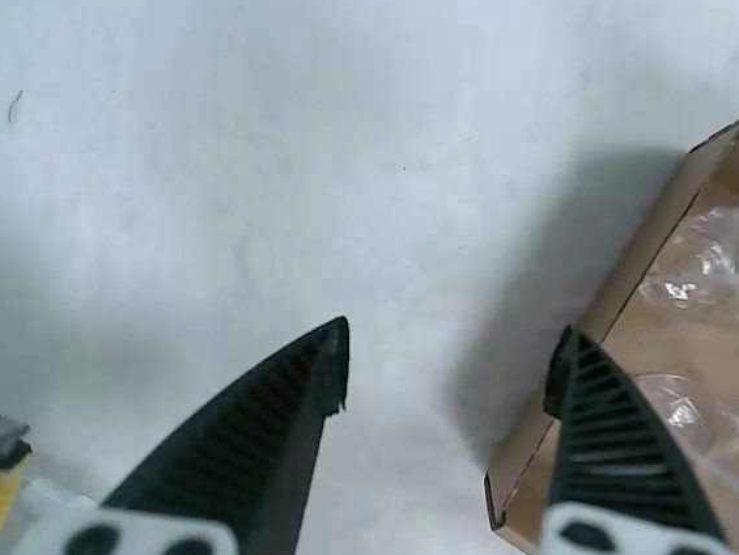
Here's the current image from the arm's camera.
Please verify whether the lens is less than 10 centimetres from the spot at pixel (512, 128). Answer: No
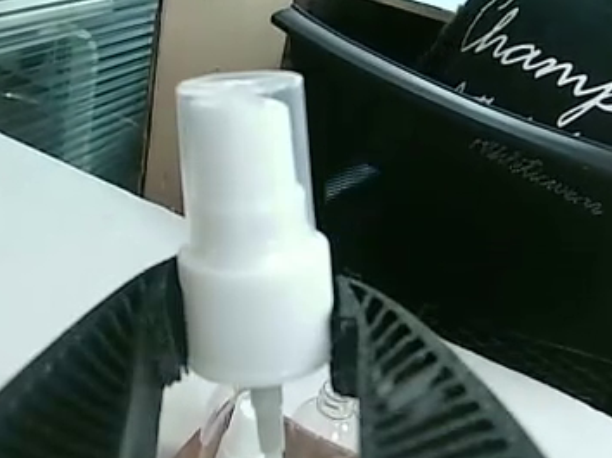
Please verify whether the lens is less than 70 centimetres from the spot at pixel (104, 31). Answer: No
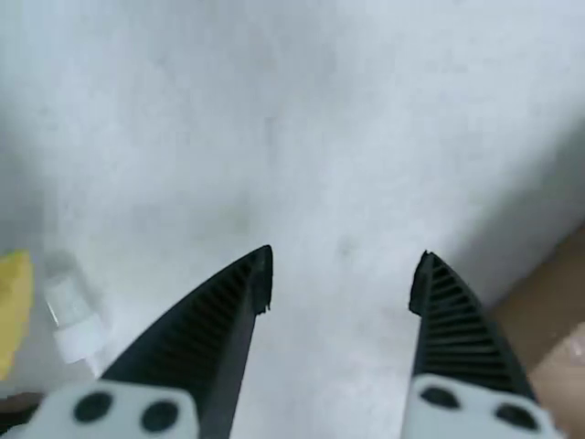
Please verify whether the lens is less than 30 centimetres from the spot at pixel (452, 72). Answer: Yes
